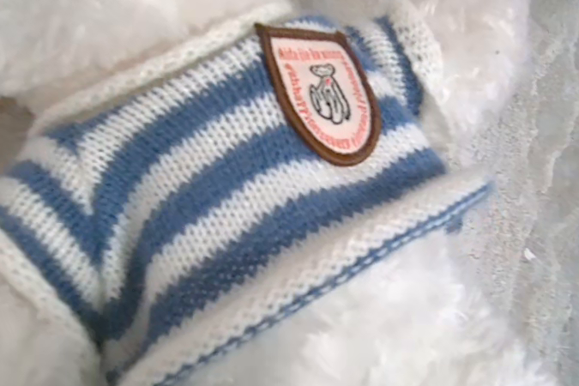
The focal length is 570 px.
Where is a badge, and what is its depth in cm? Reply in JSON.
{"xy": [319, 79], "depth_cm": 14.6}
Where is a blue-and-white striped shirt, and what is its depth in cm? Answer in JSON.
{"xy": [177, 215], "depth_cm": 13.2}
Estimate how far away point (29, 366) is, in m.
0.131
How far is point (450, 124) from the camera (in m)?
0.178
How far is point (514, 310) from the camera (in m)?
0.280
